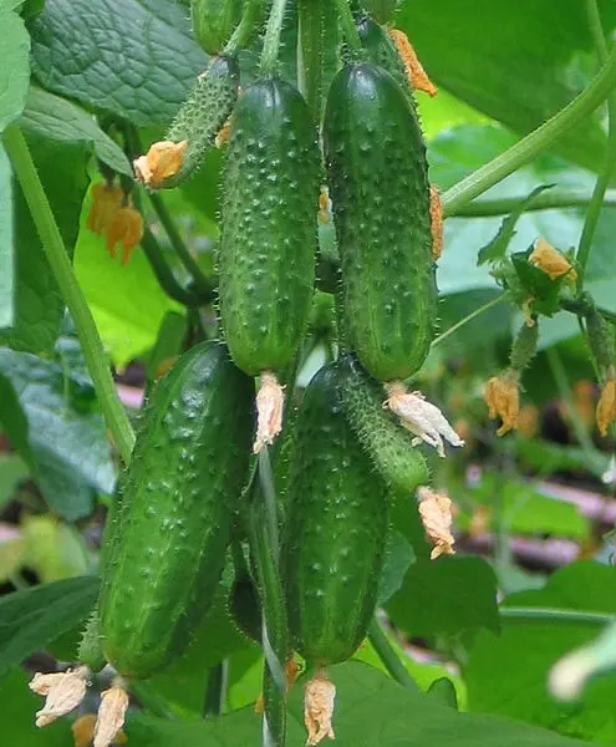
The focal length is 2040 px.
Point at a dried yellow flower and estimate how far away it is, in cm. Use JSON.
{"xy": [268, 411], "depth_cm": 56.2}
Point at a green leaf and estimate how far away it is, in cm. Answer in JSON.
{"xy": [355, 722], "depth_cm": 71.7}
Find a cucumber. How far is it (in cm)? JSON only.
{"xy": [176, 512], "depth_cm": 58.9}
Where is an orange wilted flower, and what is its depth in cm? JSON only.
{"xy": [412, 64], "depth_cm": 65.0}
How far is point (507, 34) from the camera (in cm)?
87.7
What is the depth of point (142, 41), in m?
0.772
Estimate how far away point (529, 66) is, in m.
0.882
